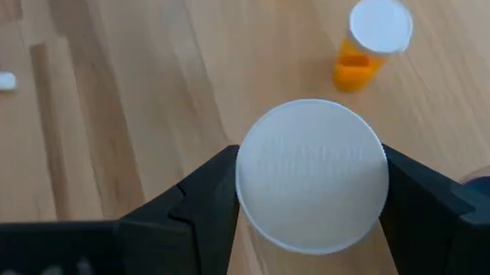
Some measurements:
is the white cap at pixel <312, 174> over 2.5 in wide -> no
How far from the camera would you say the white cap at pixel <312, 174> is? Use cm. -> 9.0 cm
